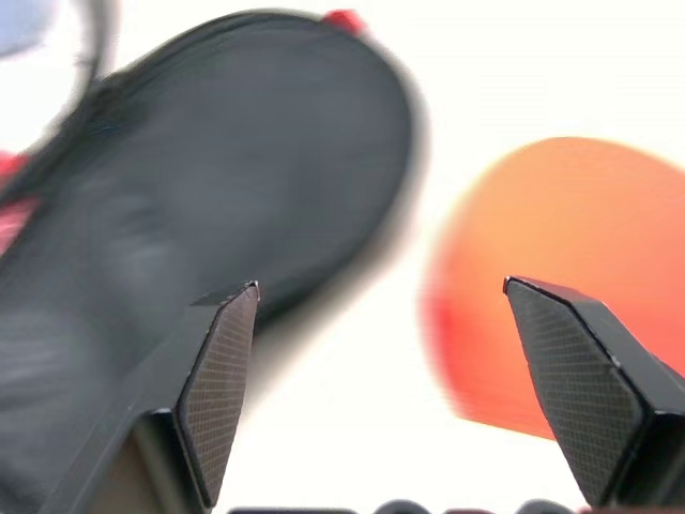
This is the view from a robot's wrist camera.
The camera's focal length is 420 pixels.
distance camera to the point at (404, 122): 223 mm
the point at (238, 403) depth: 85 mm
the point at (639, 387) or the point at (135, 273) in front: the point at (639, 387)
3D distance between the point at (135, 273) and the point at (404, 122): 155 mm
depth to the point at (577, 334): 74 mm
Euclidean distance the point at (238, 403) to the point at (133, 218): 157 mm
